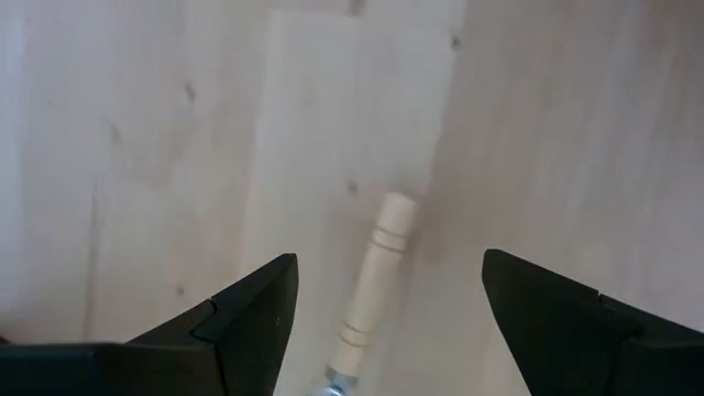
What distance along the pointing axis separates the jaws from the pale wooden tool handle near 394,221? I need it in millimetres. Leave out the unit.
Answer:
65
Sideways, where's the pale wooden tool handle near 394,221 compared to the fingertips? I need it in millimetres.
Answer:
9 to the right
